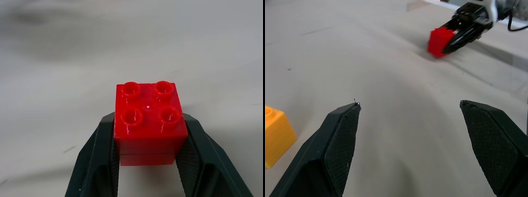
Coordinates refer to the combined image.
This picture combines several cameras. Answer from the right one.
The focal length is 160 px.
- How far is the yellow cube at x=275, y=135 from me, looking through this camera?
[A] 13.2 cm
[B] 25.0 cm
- A
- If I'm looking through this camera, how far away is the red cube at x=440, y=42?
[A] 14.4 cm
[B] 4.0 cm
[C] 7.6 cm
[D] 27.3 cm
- D
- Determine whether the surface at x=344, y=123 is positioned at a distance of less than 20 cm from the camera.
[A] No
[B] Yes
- B
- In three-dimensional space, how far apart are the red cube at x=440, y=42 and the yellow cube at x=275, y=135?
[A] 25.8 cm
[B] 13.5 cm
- A
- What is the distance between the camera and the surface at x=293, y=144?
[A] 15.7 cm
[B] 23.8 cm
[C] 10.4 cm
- A
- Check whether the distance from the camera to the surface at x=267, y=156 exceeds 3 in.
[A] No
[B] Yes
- B
